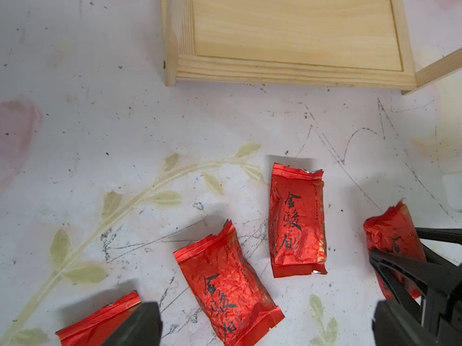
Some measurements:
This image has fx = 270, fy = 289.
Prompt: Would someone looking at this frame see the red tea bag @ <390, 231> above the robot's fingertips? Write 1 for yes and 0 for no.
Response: 1.

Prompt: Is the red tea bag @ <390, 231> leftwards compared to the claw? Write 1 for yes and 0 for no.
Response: 0

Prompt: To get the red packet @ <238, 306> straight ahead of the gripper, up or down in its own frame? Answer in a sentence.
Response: For pointing at the red packet @ <238, 306>, the required vertical shift in the gripper frame is down.

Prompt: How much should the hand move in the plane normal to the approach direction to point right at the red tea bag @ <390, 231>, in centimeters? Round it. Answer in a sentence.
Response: The sideways and vertical offset from the gripper's axis to the red tea bag @ <390, 231> is 12 cm to the right and 9 cm down.

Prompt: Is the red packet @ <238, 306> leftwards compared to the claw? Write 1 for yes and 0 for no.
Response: 1

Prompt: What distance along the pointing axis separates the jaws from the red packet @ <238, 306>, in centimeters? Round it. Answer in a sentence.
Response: To be level with the red packet @ <238, 306>, the gripper must still advance 9 cm.

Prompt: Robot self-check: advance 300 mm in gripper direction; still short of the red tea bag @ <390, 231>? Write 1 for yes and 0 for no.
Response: 0

